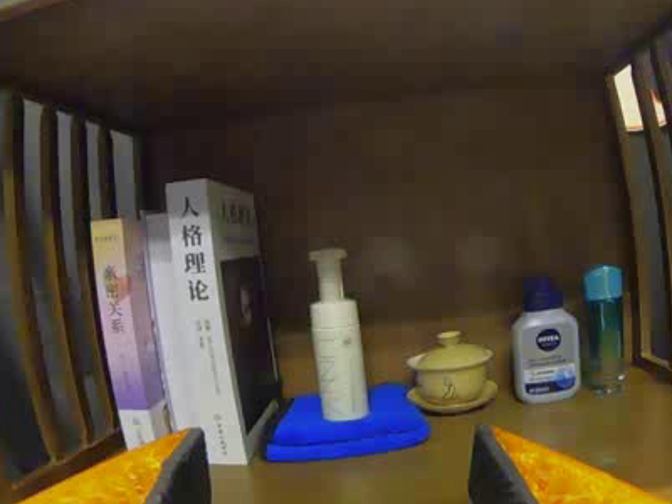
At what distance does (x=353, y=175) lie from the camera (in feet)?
1.945

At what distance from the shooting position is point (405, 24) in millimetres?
380

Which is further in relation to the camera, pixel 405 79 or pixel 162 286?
pixel 405 79

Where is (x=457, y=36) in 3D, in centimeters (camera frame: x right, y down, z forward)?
(10.0, -20.2, 41.3)

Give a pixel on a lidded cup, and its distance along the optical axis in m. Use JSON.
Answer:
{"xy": [452, 372], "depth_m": 0.498}

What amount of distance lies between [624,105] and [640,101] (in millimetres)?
50

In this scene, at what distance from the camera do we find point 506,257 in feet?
1.902

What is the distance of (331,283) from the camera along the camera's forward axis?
0.501 meters

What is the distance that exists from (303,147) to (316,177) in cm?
4.2

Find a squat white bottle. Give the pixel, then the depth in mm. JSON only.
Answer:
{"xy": [546, 343], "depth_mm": 489}

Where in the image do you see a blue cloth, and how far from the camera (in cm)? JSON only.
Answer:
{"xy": [346, 439], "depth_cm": 42.7}

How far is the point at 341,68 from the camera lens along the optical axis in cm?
46.9

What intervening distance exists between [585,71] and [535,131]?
9.8cm

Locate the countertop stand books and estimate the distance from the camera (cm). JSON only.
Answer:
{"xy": [202, 315], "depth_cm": 42.9}

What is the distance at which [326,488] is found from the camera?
1.218 ft

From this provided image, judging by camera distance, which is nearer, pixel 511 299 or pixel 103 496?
pixel 103 496

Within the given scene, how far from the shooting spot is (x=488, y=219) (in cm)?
58.0

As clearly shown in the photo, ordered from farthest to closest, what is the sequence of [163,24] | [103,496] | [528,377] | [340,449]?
[528,377], [340,449], [163,24], [103,496]

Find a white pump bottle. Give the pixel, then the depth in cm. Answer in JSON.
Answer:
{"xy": [336, 340], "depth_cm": 49.3}

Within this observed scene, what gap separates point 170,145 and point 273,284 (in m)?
0.219

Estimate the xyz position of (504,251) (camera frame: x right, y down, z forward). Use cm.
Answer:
(18.3, 0.0, 58.0)

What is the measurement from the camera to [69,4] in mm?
271
